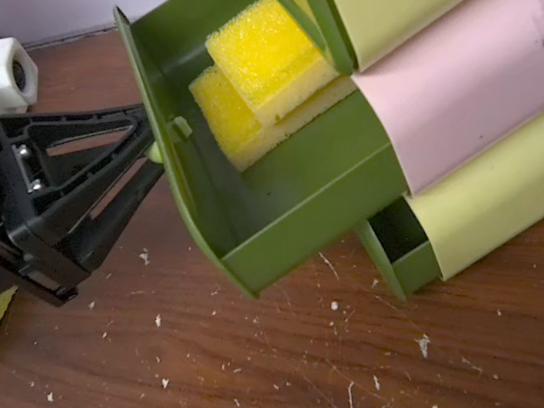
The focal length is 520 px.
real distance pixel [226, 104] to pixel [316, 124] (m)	0.055
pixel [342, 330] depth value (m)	0.328
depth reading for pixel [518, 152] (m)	0.249
